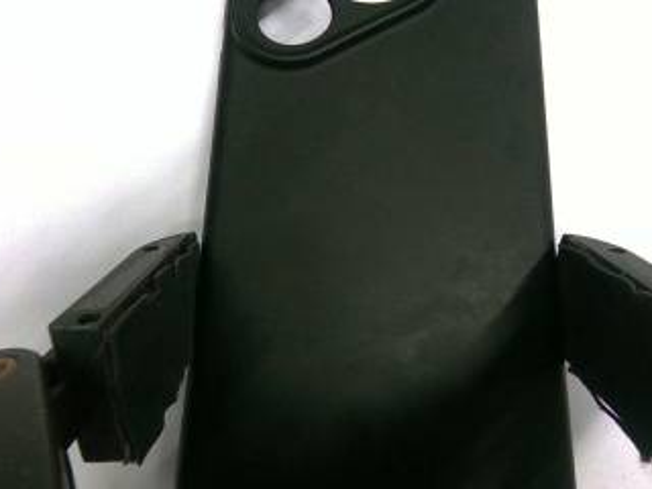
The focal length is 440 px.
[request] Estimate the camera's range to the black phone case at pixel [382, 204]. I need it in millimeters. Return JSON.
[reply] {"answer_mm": 87}
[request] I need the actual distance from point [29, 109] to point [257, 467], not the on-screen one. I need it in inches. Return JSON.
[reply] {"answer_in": 4.0}
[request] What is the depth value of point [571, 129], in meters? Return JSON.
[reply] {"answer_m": 0.107}
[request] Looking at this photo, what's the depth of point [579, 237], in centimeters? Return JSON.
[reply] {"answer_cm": 8.2}
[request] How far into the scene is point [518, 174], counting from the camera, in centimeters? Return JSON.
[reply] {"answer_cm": 8.9}
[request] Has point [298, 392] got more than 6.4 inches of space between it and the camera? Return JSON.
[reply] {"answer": false}
